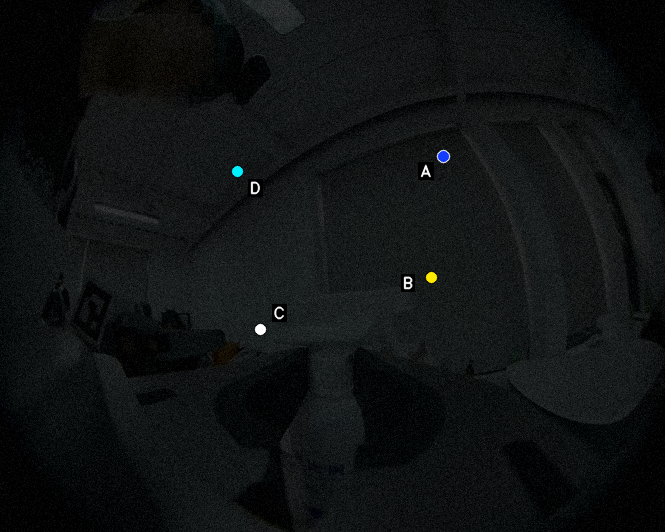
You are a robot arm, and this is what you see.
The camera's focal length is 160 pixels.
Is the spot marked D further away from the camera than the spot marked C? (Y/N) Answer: Y
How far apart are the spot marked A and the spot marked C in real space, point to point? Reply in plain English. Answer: distance from the spot marked A to the spot marked C is roughly 8.2 ft
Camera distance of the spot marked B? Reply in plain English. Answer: Measured from the camera, the spot marked B is 3.5 ft away.
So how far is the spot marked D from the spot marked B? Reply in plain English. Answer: A straight line from the spot marked D to the spot marked B would be 8.3 ft long.
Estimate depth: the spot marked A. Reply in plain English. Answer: Relative to the camera, the spot marked A sits at a depth of 3.6 ft.
